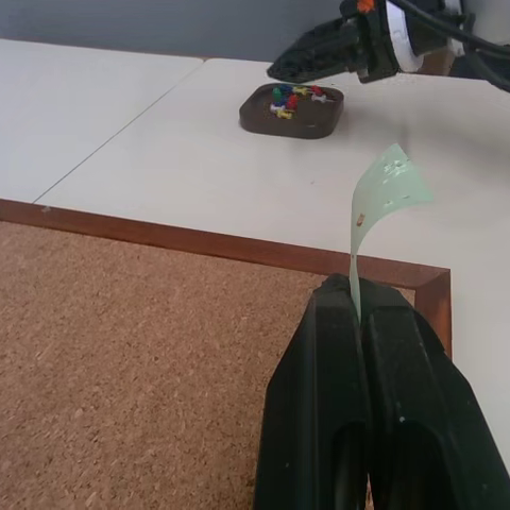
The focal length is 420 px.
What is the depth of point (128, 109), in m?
0.413
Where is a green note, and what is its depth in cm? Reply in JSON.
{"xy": [389, 196], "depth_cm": 9.7}
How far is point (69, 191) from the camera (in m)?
0.303
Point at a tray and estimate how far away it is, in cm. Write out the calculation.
Position in the image: (294, 119)
Edges: (240, 107), (341, 114)
Size in the image = sqrt((341 - 240)^2 + (114 - 107)^2) = 101 px
Actual size ≈ 9.4 cm
Depth = focal length * actual size / size in the image = 420 * 9.4 / 101 = 39.1 cm
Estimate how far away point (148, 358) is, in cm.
18.7
